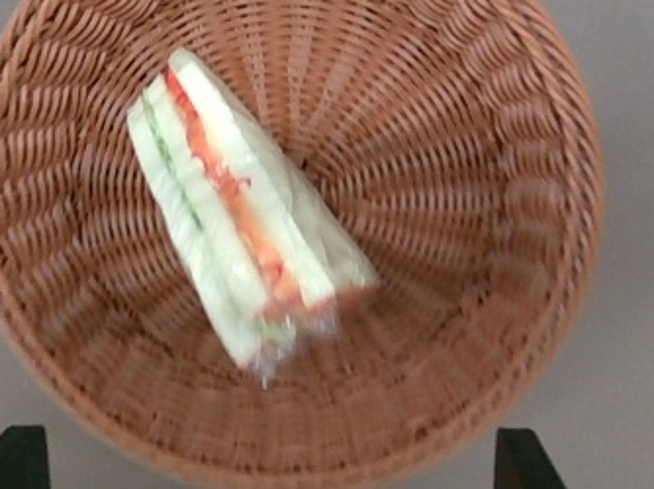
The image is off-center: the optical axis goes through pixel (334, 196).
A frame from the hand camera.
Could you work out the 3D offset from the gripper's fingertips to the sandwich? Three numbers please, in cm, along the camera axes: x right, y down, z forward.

[-1.0, -2.6, 12.3]

